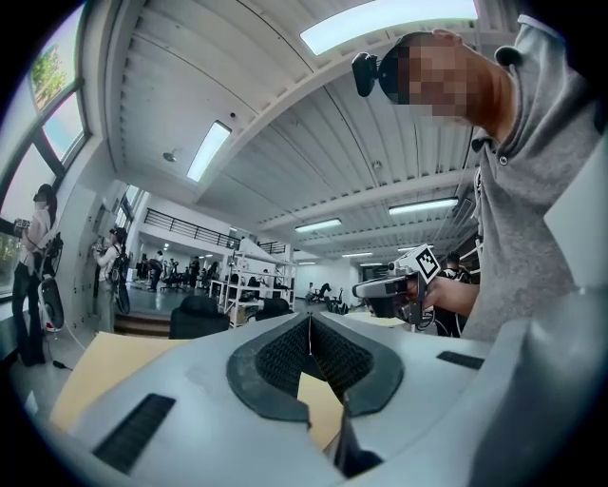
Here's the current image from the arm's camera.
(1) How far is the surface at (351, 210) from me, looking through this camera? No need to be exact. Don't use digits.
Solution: ten feet
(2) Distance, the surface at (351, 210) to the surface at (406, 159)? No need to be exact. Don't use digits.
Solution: five feet
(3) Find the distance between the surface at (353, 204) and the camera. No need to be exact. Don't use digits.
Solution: eight feet
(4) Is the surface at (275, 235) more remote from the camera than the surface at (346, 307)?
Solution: yes
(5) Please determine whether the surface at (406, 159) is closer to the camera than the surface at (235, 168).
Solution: yes
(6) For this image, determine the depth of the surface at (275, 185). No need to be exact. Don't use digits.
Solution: eight feet
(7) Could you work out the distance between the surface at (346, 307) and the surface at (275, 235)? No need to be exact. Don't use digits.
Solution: nine feet
